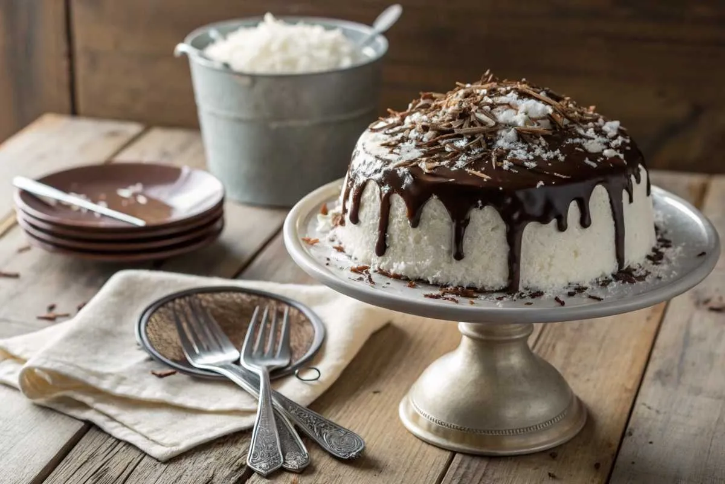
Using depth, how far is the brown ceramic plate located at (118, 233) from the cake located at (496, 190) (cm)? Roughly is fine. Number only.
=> 43
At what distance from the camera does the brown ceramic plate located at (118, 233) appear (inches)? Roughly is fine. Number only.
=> 51
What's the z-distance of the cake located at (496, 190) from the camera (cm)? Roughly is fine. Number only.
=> 99
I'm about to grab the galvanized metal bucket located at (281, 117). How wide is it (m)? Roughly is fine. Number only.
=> 0.18
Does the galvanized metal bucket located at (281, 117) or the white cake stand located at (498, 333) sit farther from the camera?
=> galvanized metal bucket
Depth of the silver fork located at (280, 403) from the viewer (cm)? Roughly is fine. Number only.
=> 106
